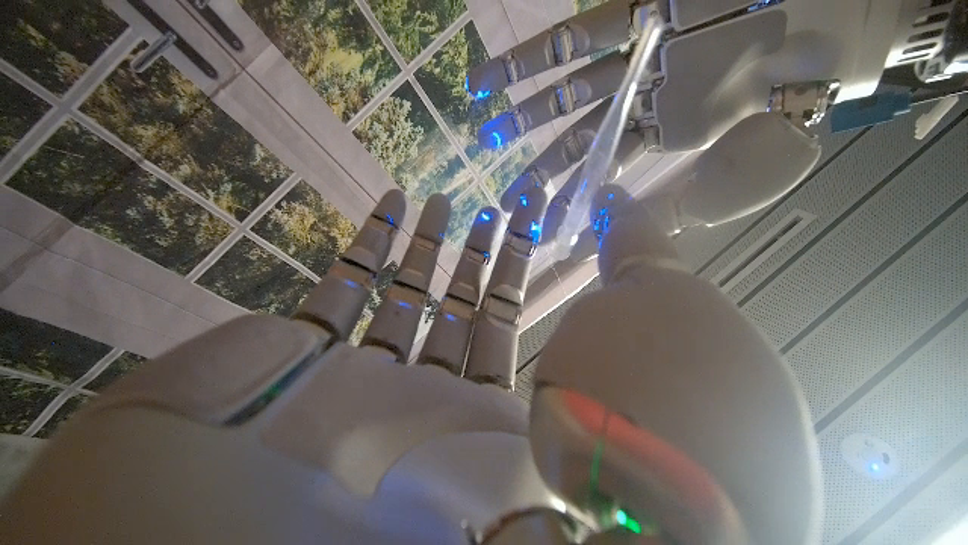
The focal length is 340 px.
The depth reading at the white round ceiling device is 90.4 centimeters.
